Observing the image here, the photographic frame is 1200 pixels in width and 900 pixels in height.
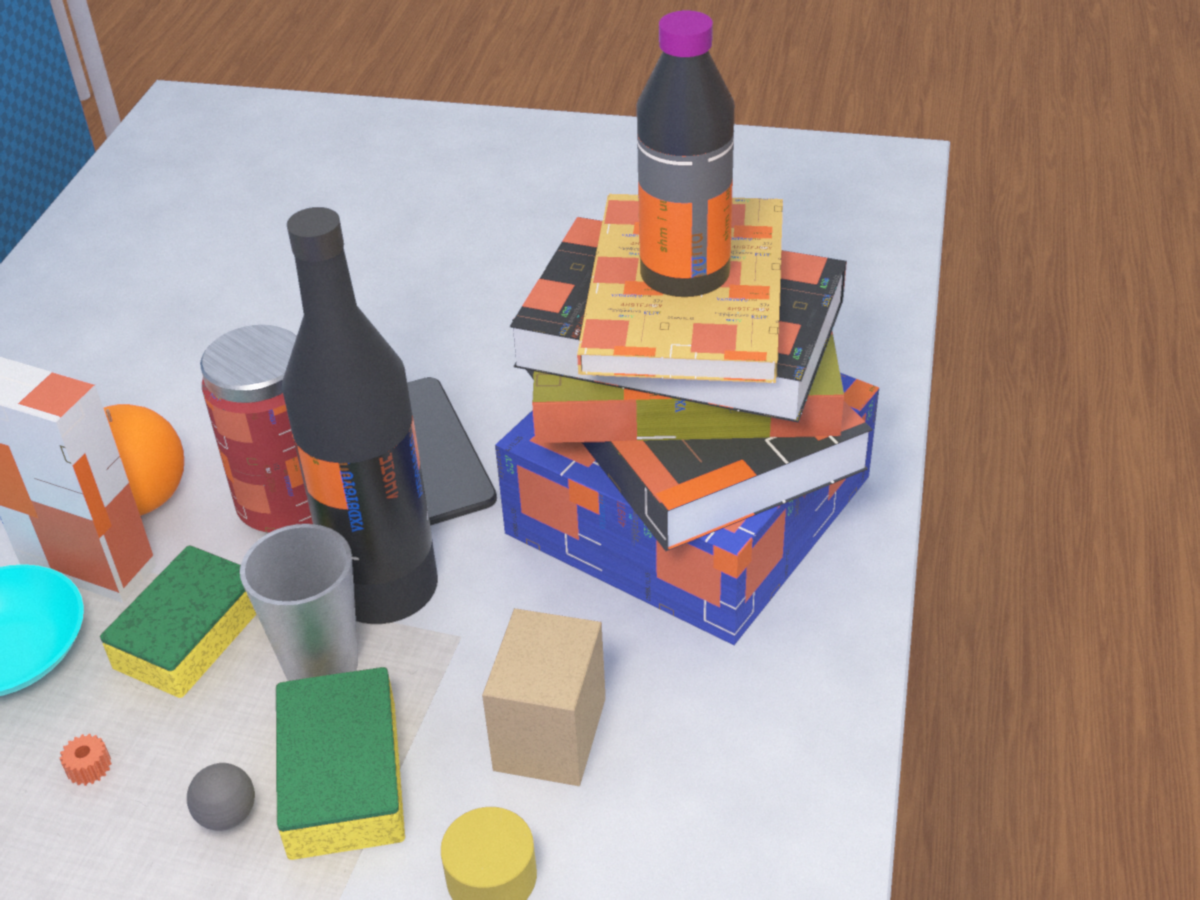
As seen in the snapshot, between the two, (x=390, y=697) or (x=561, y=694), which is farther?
(x=390, y=697)

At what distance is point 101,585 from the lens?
1.044 metres

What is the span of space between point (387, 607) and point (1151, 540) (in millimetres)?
1212

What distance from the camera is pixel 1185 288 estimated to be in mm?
2273

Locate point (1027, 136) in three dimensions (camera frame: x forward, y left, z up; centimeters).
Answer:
(260.6, -73.9, 54.2)

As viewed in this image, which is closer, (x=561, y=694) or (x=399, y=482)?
(x=561, y=694)

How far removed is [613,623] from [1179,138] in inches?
77.13

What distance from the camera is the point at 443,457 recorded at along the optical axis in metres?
1.135

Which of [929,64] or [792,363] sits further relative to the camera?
[929,64]

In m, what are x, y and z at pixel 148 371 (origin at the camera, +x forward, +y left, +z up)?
(1.237, 0.370, 0.064)

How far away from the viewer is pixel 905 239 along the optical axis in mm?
1337

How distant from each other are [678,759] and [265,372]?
372 millimetres

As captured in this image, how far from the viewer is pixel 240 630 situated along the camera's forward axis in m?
1.021

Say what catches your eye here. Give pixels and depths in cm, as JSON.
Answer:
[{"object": "book", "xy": [685, 326], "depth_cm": 91.9}, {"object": "box", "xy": [67, 484], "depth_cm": 97.6}]

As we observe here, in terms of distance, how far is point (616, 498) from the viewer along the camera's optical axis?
38.66 inches

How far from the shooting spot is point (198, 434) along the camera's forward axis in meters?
1.177

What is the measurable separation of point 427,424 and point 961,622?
0.885m

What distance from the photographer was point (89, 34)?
236.3cm
